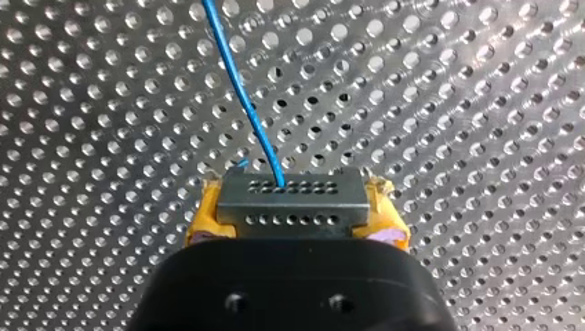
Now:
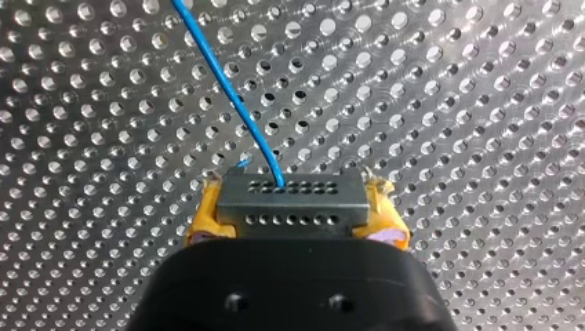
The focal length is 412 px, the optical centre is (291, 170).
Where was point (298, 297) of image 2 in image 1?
on the gripper
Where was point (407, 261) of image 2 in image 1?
on the gripper
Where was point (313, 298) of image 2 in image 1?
on the gripper
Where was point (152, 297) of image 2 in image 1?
on the gripper
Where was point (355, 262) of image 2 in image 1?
on the gripper
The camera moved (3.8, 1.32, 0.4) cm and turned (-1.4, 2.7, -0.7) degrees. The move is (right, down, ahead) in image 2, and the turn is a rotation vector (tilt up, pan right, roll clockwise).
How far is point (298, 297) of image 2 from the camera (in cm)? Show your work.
In image 1: it moves with the camera, so can't triangulate
Depth ≈ 7.4 cm
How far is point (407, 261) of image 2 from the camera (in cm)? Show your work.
In image 1: it moves with the camera, so can't triangulate
Depth ≈ 8.4 cm
